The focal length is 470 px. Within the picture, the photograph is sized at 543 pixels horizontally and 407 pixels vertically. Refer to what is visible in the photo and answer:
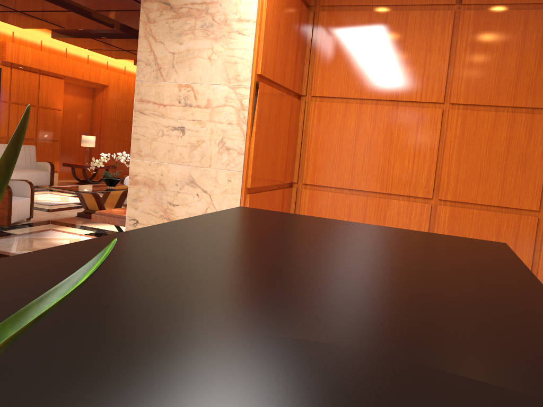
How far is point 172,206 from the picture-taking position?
11.5ft

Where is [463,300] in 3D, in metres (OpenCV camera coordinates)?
(0.34, 0.20, 0.83)

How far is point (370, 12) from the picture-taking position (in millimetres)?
4056

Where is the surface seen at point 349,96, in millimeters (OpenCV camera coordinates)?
(685, -781, 4145)

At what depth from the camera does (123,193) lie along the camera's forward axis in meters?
8.00

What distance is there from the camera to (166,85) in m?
3.47

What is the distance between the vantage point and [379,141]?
4071 millimetres

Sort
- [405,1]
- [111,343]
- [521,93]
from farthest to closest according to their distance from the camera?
[405,1] → [521,93] → [111,343]

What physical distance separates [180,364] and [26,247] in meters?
5.61

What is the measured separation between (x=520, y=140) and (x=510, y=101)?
1.05ft

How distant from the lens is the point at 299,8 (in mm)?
3947

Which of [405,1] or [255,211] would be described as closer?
[255,211]

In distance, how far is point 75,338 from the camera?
1.74ft

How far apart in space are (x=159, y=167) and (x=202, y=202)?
0.43 metres

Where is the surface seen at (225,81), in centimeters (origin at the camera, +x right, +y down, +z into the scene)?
(-32, -73, 331)

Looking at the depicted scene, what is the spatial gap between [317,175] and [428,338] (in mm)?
3658

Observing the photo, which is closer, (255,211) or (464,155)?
(255,211)

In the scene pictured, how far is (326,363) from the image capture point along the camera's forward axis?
1.73ft

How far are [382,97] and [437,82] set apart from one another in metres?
0.46

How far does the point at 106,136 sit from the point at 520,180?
1200 centimetres

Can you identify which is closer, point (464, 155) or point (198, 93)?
point (198, 93)

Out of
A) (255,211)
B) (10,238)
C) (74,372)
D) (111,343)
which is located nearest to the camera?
(74,372)

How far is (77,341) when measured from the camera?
523mm
